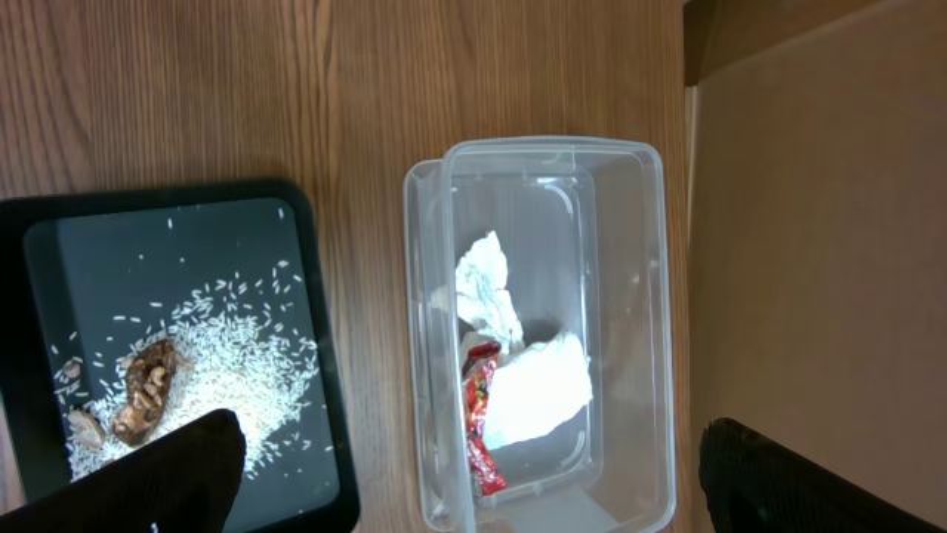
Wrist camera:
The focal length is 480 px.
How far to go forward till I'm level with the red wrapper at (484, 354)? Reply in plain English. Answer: To be level with the red wrapper at (484, 354), the gripper must still advance 24.0 centimetres.
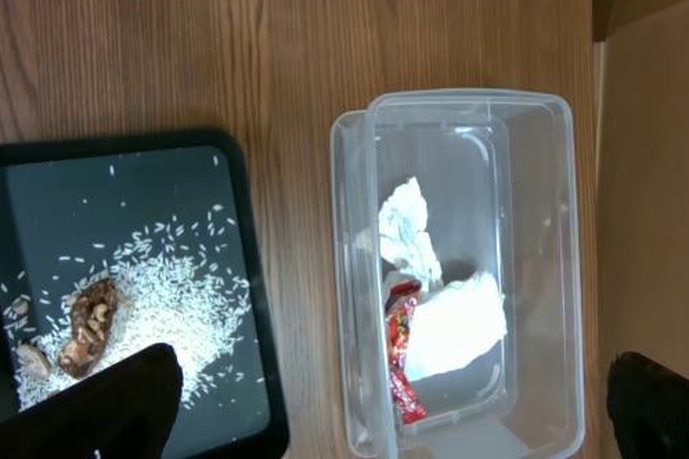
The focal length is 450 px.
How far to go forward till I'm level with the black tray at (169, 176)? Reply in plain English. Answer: To be level with the black tray at (169, 176), the gripper must still advance 25.7 centimetres.
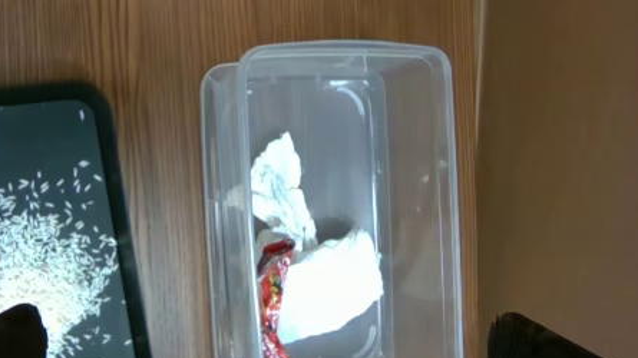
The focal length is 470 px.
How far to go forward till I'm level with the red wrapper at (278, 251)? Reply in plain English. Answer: To be level with the red wrapper at (278, 251), the gripper must still advance 24.1 centimetres.
